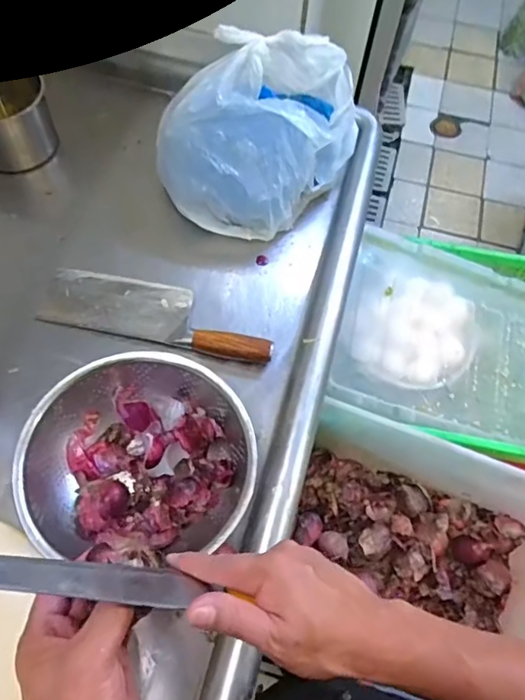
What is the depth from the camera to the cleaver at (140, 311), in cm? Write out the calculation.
Opposite edges: (44, 298), (272, 345)
True size parallel to the image plane ≈ 30.0 cm
Apparent size = √((272 − 44)² + (345 − 298)²) = 233 px
Focal length ≈ 520 px
Distance = focal length × true size / apparent size = 520 × 30.0 / 233 = 67.0 cm
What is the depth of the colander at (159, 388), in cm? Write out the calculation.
Opposite edges: (14, 455), (256, 455)
True size parallel to the image plane ≈ 25.9 cm
Apparent size = 256 − 14 = 242 px
Distance = focal length × true size / apparent size = 520 × 25.9 / 242 = 55.7 cm
